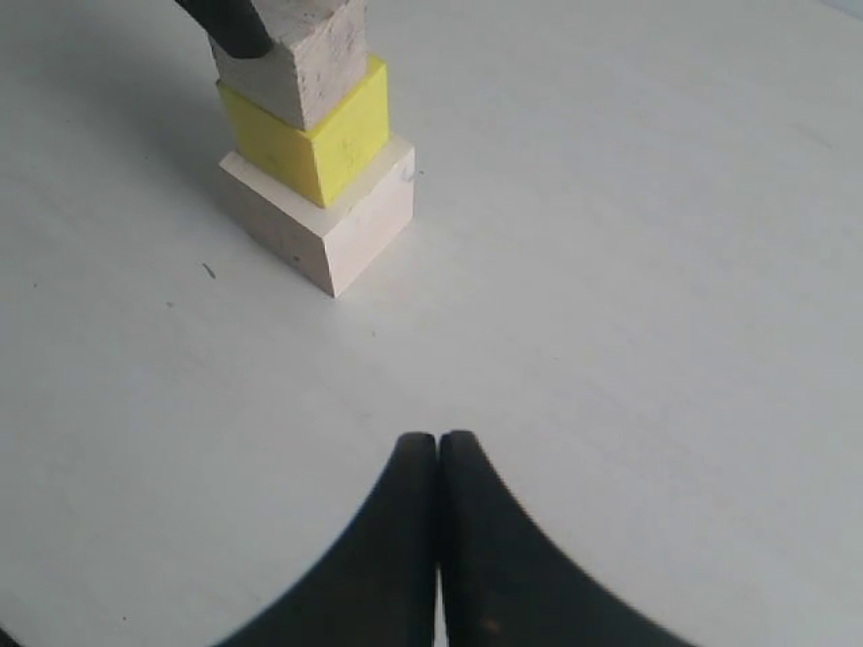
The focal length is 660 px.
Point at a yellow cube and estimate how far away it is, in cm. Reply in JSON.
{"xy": [318, 161], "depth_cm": 32.7}
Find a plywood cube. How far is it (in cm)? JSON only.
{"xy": [316, 61], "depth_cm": 28.6}
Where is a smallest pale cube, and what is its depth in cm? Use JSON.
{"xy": [331, 243], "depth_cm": 36.9}
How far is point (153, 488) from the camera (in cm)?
37.5
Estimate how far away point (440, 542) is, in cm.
9.9
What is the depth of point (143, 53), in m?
0.508
